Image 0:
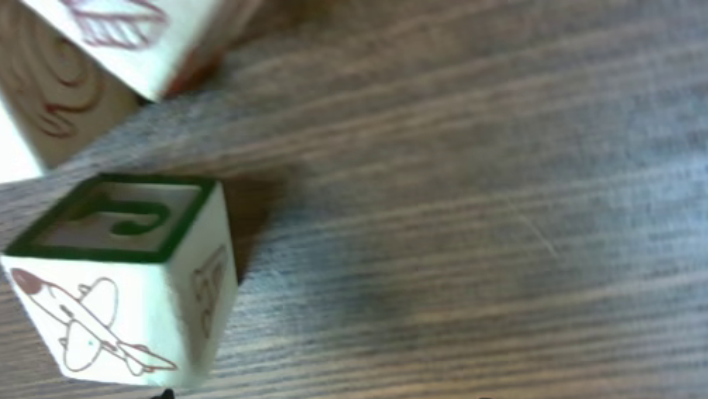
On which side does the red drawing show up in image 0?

Left.

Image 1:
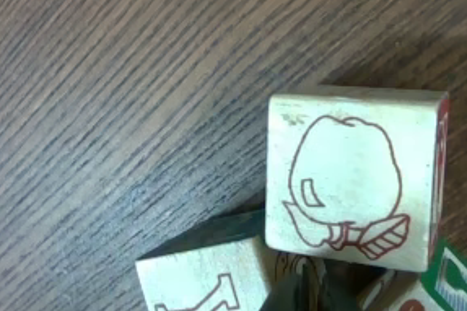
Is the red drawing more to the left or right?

Right.

